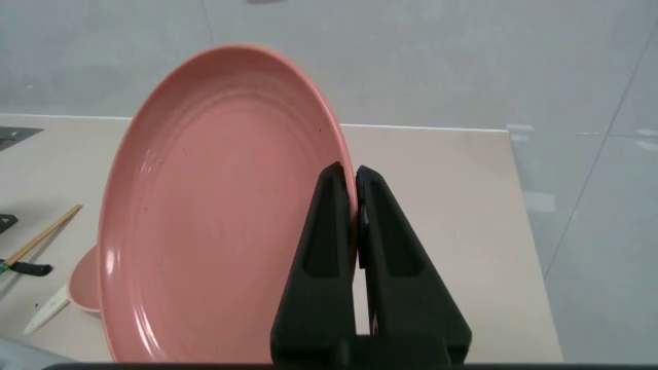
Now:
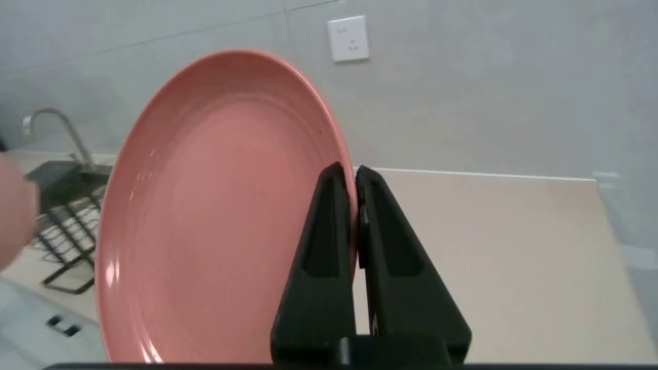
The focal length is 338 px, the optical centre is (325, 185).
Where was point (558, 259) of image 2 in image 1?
[470, 209]
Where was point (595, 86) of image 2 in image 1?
[510, 36]
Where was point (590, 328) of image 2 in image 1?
[493, 274]
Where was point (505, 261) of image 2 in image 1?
[420, 214]
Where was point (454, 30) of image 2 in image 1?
out of view
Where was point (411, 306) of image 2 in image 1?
on the gripper
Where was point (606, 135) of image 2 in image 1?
[518, 86]
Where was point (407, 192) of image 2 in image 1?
hidden
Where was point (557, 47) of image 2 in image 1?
out of view
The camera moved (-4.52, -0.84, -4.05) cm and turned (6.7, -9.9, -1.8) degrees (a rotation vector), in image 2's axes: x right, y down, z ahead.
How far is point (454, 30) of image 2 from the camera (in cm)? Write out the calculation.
Match in image 1: out of view, so can't triangulate
Depth ≈ 60.6 cm
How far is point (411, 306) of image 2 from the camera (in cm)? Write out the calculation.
Match in image 1: it moves with the camera, so can't triangulate
Depth ≈ 7.0 cm
